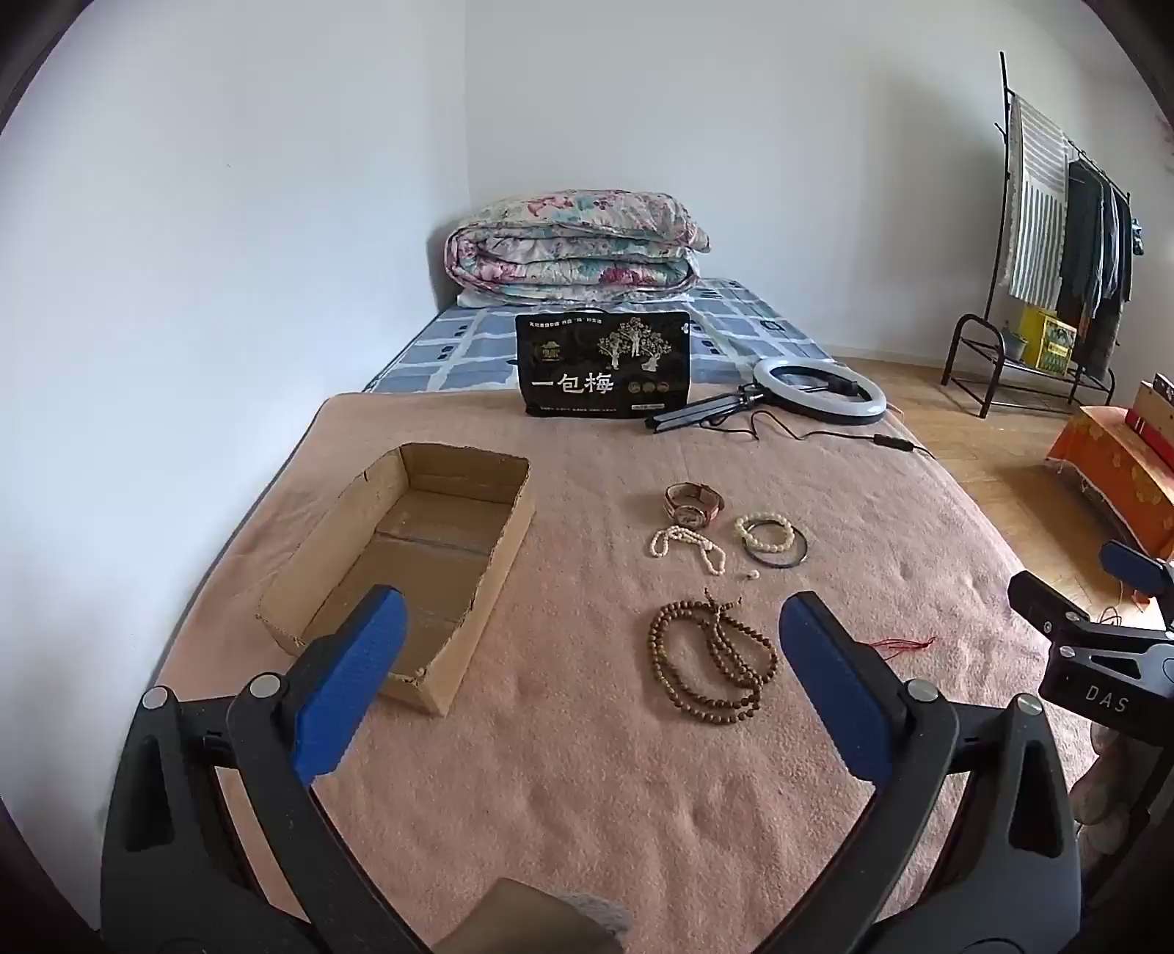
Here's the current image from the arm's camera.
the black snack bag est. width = 14.7 cm.
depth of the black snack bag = 61.3 cm.
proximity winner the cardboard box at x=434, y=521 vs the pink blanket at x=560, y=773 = The pink blanket.
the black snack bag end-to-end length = 23.5 cm.
